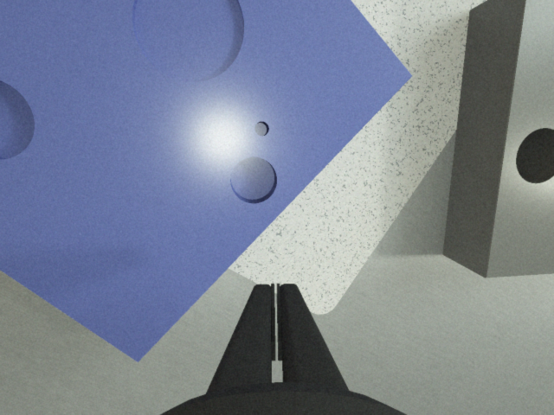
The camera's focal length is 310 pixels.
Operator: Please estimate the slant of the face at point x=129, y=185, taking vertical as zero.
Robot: 90°.
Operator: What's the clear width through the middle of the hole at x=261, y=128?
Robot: 0.7 cm.
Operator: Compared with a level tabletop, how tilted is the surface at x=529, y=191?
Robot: 0°.
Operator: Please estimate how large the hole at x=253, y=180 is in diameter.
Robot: 2.4 cm.
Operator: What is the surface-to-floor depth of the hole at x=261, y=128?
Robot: 1.3 cm.
